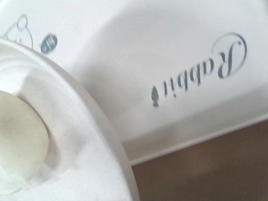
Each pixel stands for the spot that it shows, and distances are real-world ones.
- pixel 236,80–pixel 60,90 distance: 4.5 in
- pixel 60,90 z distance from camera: 6.3 in
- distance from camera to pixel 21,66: 6.6 in
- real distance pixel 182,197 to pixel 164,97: 3.4 in
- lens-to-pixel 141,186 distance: 9.9 in
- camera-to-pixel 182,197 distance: 9.0 in
